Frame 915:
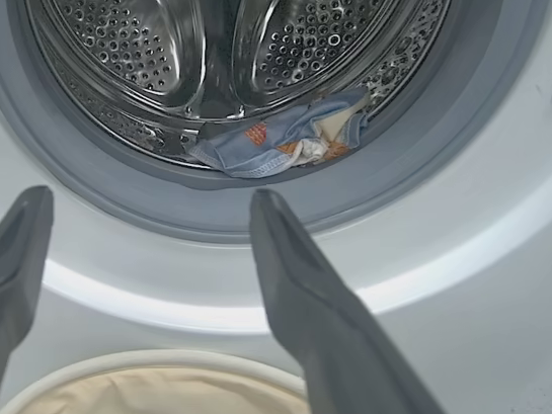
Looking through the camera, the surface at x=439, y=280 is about 395 millimeters away.
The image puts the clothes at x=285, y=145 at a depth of 407 millimeters.
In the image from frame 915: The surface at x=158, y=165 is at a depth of 382 millimeters.
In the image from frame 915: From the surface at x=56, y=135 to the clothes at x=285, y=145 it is 180 millimeters.
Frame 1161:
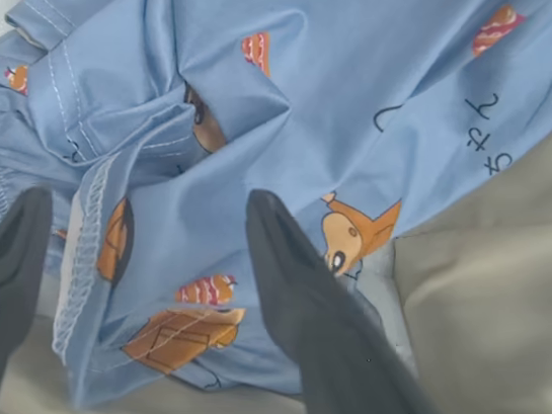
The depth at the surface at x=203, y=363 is 225 millimeters.
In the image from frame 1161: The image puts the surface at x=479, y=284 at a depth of 239 millimeters.
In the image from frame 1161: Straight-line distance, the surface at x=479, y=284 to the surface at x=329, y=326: 183 millimeters.
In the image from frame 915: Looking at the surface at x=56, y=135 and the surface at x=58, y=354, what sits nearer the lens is the surface at x=56, y=135.
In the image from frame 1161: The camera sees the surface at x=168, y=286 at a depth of 177 millimeters.
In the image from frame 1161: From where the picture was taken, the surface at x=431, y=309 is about 254 millimeters away.
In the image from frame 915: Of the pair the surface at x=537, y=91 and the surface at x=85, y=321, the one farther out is the surface at x=85, y=321.
